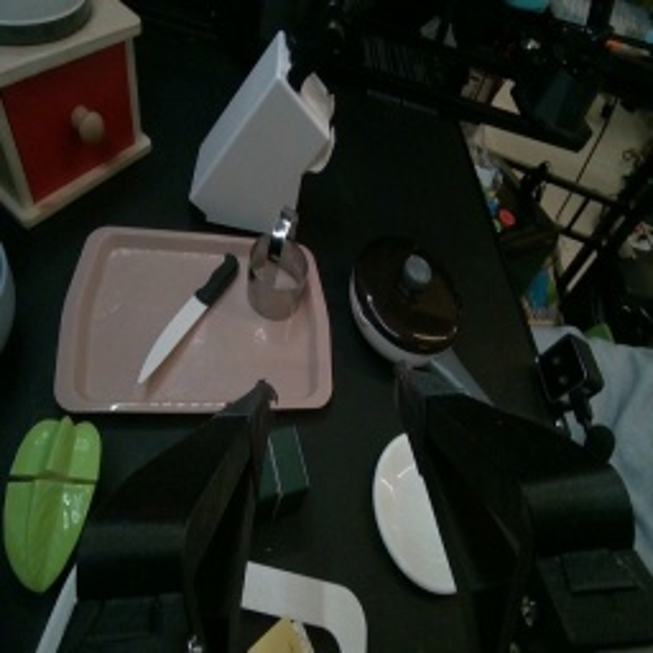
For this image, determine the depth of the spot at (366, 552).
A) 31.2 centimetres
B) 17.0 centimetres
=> A
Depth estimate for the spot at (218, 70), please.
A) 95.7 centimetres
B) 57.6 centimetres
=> B
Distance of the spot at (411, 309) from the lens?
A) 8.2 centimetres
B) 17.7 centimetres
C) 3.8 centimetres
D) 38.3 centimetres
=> D
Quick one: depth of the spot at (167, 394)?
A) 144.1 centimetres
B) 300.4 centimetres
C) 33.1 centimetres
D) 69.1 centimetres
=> C
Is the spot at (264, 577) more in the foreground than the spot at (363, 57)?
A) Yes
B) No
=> A
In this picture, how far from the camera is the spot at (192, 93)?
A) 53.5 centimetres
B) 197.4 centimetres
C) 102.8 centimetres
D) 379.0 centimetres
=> A
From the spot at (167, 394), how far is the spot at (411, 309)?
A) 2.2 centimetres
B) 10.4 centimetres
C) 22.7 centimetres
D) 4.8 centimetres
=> C
